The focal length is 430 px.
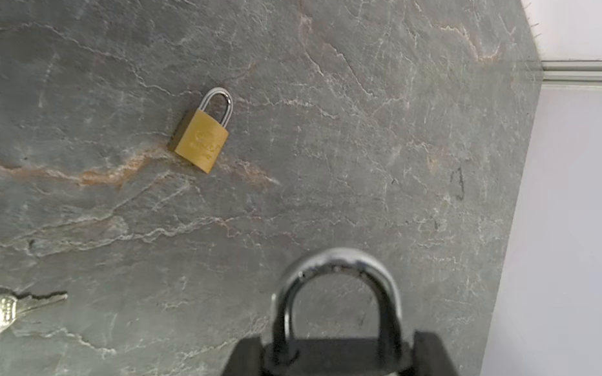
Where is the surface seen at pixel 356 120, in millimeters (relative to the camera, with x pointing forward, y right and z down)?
(340, 45, -51)

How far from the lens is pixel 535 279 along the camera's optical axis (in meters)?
0.665

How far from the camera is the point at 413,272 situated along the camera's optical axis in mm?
446

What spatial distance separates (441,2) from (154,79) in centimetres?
32.1

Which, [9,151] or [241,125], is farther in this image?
[241,125]

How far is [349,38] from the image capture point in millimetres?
317

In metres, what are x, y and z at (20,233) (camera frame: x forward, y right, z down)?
(0.188, -0.112, 0.015)

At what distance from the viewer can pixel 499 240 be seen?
646mm

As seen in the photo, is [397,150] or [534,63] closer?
[397,150]

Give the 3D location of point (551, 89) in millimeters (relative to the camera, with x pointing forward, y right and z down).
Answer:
(739, 451, -166)

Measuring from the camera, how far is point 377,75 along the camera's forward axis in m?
0.351

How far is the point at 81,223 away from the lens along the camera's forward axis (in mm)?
204

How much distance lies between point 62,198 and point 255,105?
0.367 ft

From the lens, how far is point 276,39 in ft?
0.873

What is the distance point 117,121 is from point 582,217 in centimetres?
69.3

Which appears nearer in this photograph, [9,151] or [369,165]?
[9,151]

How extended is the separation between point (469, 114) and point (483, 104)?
0.043 meters

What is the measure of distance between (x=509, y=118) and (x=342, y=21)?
16.23 inches

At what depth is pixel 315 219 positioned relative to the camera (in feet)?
1.058

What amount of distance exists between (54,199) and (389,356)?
0.161 metres

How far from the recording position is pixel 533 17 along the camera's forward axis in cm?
65.9

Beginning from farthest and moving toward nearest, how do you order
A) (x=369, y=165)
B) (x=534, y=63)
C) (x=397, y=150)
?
(x=534, y=63) > (x=397, y=150) > (x=369, y=165)

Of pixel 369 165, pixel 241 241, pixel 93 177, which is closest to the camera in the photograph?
pixel 93 177
